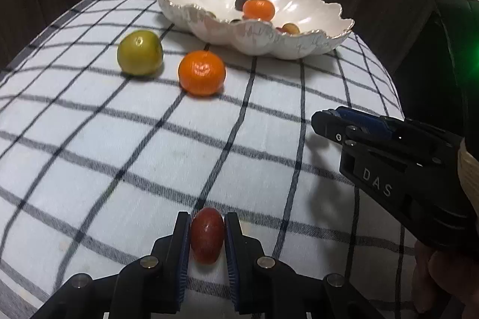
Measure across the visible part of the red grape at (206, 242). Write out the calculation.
Physical size ≈ 3.1 cm
Edge pixels: (206, 265), (208, 207)
Size in the image = √((208 − 206)² + (265 − 207)²) = 58 px
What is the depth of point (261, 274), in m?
0.073
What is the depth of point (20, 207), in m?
0.136
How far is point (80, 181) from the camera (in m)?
0.154
